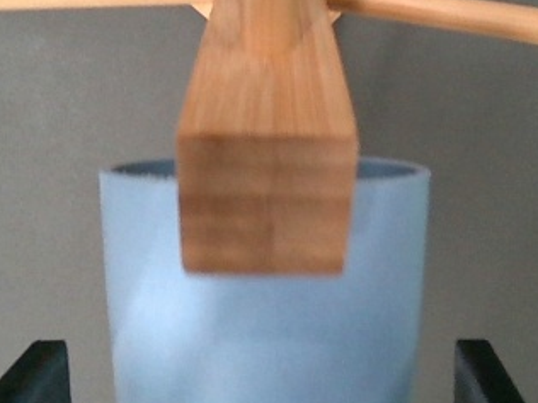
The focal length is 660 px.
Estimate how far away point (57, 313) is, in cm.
54.6
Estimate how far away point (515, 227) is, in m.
0.51
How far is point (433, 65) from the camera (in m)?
0.45
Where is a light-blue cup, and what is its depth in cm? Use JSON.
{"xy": [263, 385], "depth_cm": 12.5}
